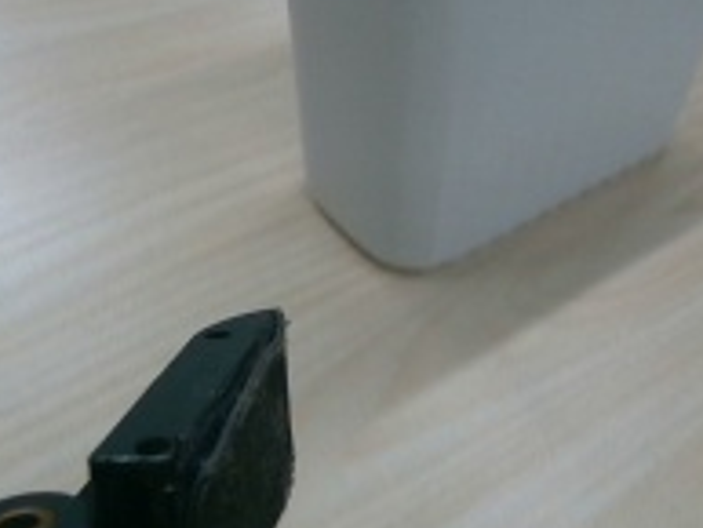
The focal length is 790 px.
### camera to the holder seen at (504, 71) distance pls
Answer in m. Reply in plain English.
The range from the camera to the holder seen at (504, 71) is 0.217 m.

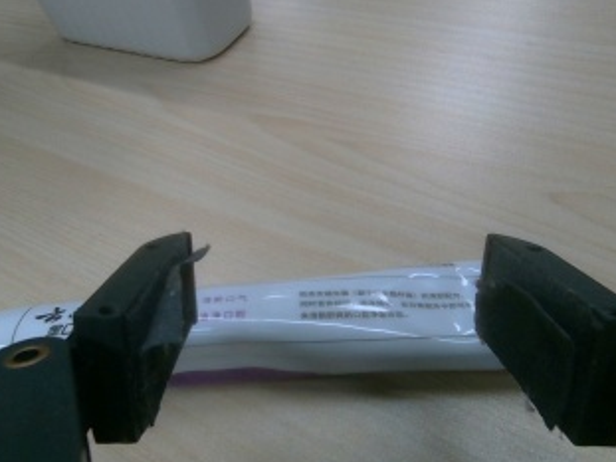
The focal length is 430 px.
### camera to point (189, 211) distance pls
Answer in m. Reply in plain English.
The range from the camera to point (189, 211) is 0.197 m.

